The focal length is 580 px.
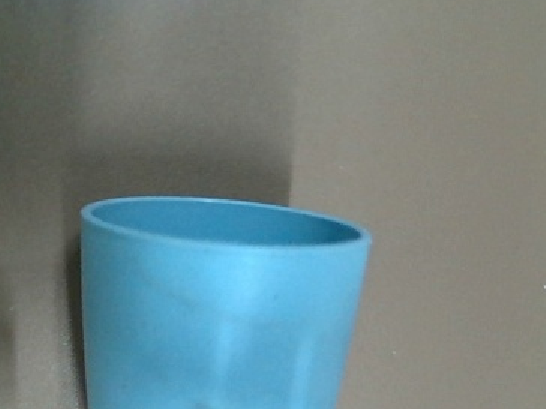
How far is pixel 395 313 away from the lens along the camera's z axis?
217mm

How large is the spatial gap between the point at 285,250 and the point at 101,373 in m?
0.06

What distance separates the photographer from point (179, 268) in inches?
4.94

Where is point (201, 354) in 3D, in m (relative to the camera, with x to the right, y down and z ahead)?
(-0.016, 0.034, 0.129)

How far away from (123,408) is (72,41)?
113 millimetres

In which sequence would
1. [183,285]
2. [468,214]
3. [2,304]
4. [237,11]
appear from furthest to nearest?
[468,214], [237,11], [2,304], [183,285]

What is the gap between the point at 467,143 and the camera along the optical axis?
22.7 centimetres

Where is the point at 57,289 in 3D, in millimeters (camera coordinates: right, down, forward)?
(-69, 27, 181)

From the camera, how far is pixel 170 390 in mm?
131

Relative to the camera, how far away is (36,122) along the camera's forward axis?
0.587ft

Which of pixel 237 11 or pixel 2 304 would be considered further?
pixel 237 11

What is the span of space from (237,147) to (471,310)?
11.4cm

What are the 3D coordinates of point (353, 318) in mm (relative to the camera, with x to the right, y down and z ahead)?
(24, 34, 171)

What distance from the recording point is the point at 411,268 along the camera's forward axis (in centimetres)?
22.0

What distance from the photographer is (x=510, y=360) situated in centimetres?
23.7

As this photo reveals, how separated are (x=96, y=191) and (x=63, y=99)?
30mm

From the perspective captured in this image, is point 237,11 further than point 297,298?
Yes

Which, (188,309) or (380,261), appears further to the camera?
(380,261)

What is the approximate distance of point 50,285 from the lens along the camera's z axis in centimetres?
18.0

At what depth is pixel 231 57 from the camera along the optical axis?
0.20m

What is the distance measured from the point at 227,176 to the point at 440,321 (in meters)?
0.10

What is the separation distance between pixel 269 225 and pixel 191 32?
6.9cm

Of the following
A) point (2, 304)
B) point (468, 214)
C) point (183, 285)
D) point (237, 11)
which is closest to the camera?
point (183, 285)
